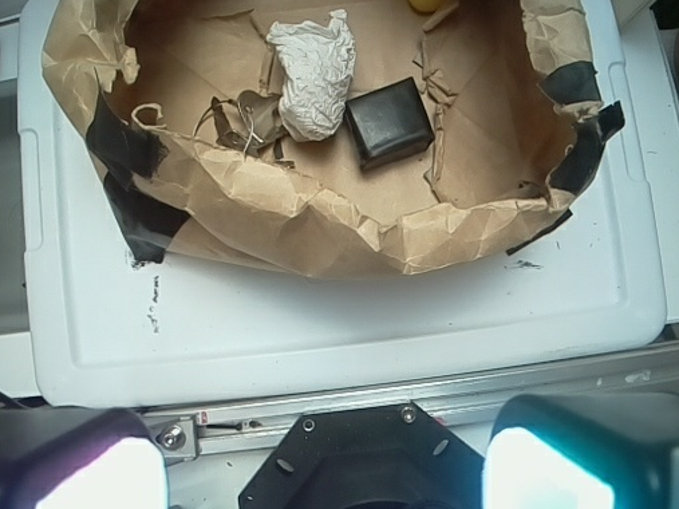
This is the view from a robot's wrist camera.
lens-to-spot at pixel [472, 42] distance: 12 in.
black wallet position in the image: [387, 121]
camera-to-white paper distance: 10 in.
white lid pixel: [344, 315]
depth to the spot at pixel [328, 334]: 11 in.
